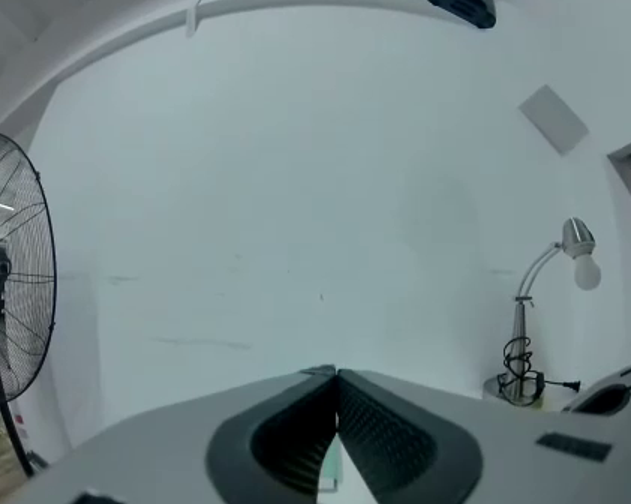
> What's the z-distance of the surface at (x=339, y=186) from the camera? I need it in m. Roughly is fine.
0.52
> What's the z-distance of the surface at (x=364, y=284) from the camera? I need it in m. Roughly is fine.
0.48
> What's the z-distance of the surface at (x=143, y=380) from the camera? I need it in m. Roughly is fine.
0.48
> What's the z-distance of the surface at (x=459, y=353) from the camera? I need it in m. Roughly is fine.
0.45
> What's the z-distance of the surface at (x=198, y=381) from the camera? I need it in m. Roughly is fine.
0.47
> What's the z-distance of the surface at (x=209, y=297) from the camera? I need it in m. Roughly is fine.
0.50
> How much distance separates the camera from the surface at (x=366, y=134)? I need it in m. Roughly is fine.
0.54
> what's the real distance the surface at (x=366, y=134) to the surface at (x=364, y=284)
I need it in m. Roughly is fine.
0.38
